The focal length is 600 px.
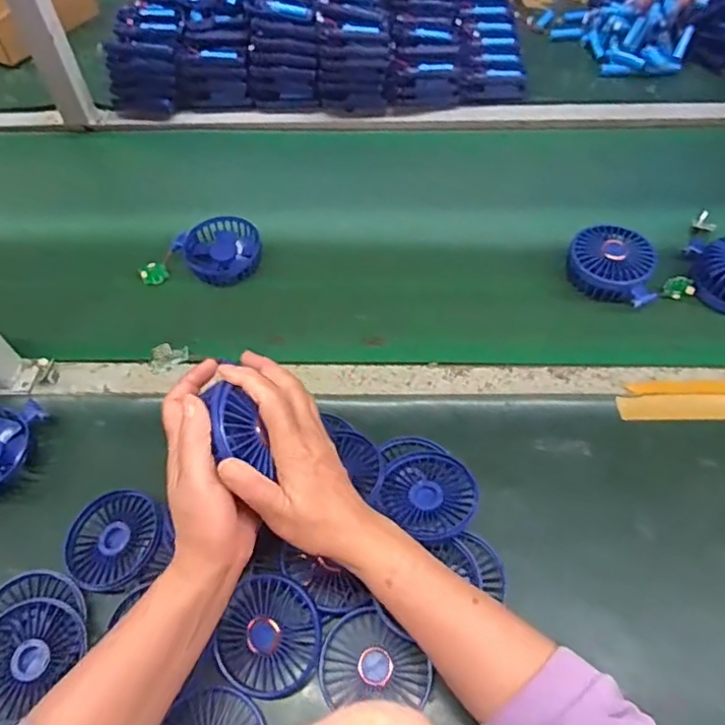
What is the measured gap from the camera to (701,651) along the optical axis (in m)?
0.49

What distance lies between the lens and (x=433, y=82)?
2.700ft

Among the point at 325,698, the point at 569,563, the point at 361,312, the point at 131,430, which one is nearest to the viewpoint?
the point at 325,698

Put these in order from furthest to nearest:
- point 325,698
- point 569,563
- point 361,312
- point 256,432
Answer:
point 361,312 > point 569,563 > point 325,698 > point 256,432

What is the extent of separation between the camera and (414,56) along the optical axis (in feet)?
2.67

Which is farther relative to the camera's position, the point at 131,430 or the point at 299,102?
the point at 299,102

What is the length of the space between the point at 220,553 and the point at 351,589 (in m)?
0.15

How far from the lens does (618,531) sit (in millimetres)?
533

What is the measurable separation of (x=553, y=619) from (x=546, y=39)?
2.705ft

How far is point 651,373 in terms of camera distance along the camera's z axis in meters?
0.60

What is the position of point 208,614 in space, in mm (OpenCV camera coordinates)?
(-104, 170, 408)

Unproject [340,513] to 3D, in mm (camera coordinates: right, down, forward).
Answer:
(-15, 103, 414)

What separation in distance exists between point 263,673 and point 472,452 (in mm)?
256

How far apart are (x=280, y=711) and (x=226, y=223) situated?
20.03 inches

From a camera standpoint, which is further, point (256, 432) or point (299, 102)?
point (299, 102)

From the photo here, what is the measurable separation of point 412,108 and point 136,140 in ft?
1.29

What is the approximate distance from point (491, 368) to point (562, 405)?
77 mm

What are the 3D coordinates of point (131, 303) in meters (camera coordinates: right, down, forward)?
(-0.264, -0.068, 0.682)

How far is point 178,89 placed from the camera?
846mm

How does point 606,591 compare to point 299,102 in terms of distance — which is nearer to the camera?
point 606,591

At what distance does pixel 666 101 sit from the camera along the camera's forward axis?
869mm

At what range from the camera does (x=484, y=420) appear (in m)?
0.57

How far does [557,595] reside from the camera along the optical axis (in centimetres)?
51.2
